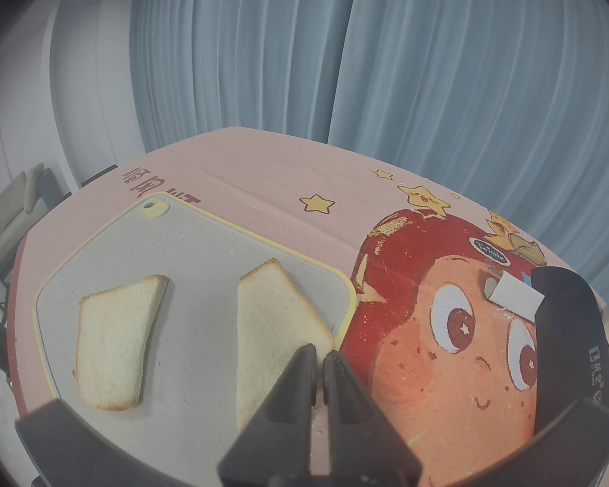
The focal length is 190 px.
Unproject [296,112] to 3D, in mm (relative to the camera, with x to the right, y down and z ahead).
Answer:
(-49, -659, 851)

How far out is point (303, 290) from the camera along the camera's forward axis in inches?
4.67

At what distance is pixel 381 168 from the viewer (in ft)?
1.012

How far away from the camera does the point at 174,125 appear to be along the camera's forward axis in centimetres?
150.7

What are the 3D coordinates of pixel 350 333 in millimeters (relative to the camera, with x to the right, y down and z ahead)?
(27, 53, 103)

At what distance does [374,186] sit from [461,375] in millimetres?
234

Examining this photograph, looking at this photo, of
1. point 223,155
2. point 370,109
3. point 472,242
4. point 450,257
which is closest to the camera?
point 450,257

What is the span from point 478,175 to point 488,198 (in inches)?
4.45

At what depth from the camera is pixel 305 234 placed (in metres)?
0.164

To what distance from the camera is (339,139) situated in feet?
2.605

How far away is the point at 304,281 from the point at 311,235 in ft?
0.167

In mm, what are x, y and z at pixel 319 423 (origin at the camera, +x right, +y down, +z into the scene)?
(5, 85, 67)

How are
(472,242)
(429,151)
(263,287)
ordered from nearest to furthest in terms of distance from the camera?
(263,287), (472,242), (429,151)

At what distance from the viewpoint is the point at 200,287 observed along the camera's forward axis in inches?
4.51

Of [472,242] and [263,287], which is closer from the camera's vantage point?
[263,287]

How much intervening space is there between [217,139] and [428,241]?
45.4cm

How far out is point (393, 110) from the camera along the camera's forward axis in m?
0.622

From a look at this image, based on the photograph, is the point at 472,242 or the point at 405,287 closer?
the point at 405,287

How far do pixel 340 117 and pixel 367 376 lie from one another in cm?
89.8

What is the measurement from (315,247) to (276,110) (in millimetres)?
1079

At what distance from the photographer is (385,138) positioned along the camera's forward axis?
0.703m

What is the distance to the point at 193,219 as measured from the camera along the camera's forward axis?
0.546ft

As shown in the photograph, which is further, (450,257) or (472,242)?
(472,242)
